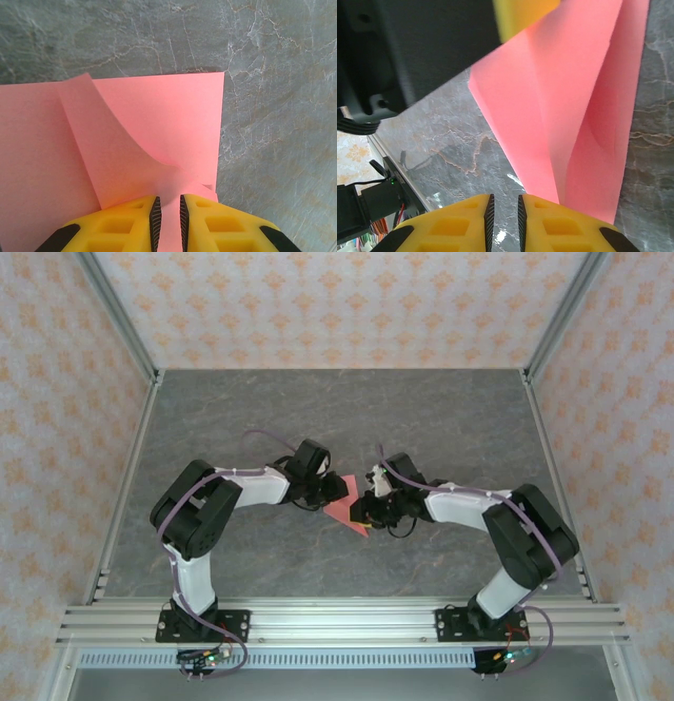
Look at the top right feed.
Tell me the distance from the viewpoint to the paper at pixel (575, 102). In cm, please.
approx. 9.6 centimetres
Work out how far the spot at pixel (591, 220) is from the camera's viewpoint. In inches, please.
approx. 2.6 inches
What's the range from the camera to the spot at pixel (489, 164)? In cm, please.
approx. 16.7 centimetres
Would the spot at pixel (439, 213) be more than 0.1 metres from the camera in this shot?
no
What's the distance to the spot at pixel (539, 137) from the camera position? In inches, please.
approx. 4.6 inches
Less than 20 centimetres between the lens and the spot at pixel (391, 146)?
no
